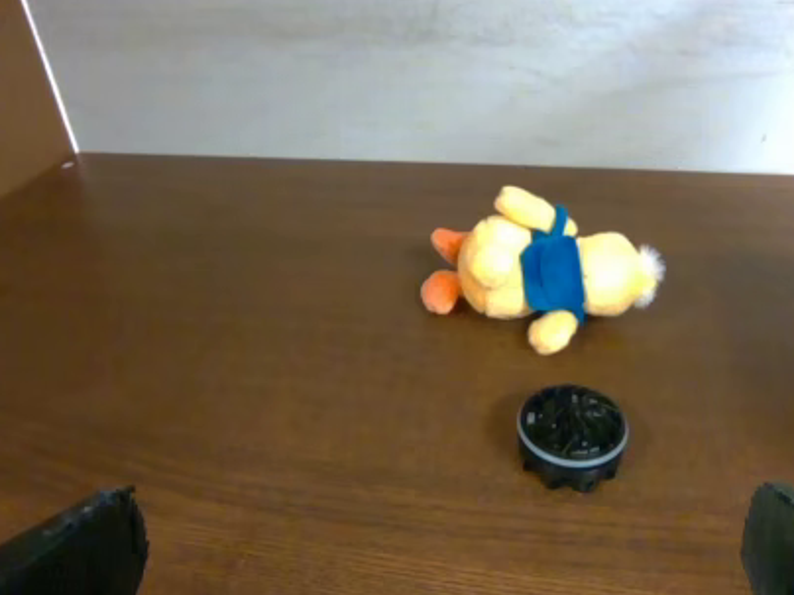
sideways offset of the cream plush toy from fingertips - right by 4.9 centimetres
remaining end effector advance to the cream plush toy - 27.7 centimetres
